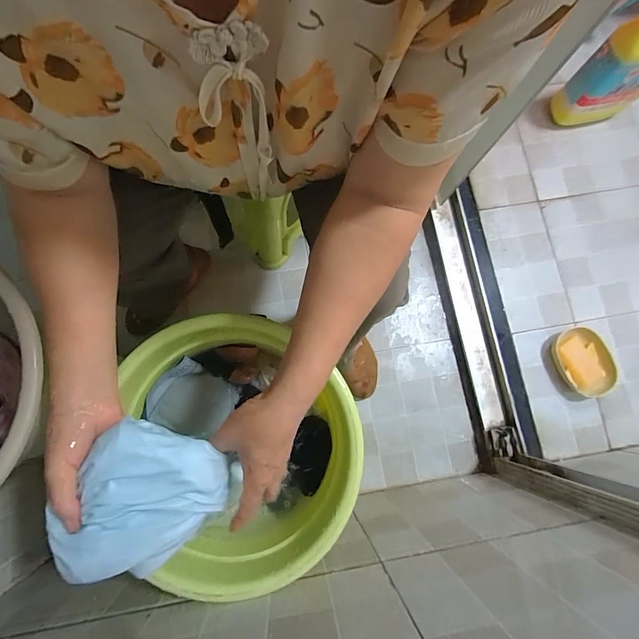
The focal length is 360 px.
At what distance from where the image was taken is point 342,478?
0.477 metres

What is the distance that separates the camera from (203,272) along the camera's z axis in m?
0.809

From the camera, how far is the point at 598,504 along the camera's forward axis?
516 mm

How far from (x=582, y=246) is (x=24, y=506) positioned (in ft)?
4.272

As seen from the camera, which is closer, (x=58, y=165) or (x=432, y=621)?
(x=58, y=165)

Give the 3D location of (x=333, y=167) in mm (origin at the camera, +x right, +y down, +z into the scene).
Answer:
(11, -143, 344)

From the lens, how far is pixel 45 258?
11.97 inches

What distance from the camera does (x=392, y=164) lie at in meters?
0.311

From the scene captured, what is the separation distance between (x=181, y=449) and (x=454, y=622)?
0.318 m

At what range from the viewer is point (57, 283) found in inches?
12.22

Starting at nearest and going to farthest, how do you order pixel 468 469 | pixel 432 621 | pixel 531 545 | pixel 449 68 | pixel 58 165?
pixel 449 68 → pixel 58 165 → pixel 432 621 → pixel 531 545 → pixel 468 469

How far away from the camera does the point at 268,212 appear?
667mm

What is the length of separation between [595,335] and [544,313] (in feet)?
0.363

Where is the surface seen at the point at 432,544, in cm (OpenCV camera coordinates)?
(15.3, 31.2, 49.5)

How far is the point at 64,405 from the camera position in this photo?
310 mm

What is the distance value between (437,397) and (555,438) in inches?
10.19

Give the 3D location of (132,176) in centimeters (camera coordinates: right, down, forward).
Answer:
(-23.0, -17.3, 42.3)

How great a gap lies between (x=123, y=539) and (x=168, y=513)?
41 mm

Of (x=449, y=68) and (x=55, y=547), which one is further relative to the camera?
(x=55, y=547)

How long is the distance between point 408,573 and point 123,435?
386mm

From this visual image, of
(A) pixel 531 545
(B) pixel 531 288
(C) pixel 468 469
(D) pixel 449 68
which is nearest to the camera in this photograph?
(D) pixel 449 68

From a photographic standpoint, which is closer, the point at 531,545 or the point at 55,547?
the point at 55,547

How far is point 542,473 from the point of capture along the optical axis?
2.085ft
